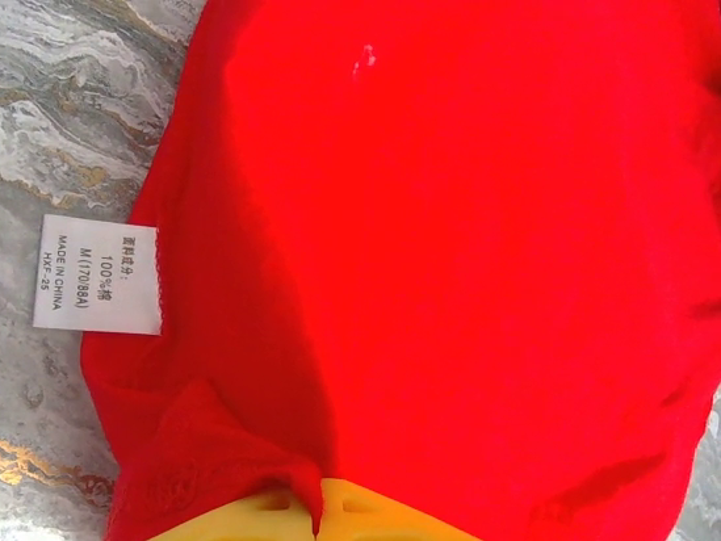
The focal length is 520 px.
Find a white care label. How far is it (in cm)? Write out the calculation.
Pixel: (97, 272)
Edges: (38, 270), (156, 279)
Apparent size = √((156 - 38)² + (279 - 270)²) = 118 px
Actual size ≈ 3.1 cm
Depth = focal length × actual size / apparent size = 520 × 3.1 / 118 = 13.7 cm
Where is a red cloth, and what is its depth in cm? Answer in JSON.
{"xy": [434, 216], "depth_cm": 21.4}
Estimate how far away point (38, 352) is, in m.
0.137
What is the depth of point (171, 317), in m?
0.150
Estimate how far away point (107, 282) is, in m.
0.146
